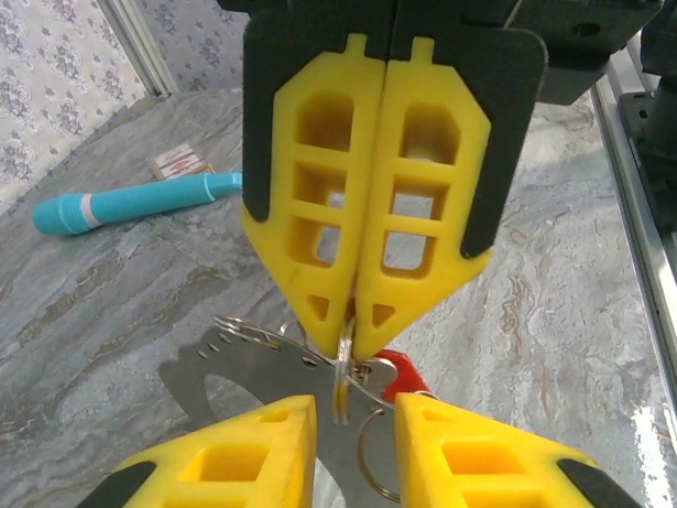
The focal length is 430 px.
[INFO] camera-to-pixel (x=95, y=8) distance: 0.720 meters
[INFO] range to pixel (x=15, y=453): 0.313 meters
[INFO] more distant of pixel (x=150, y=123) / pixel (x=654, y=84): pixel (x=150, y=123)
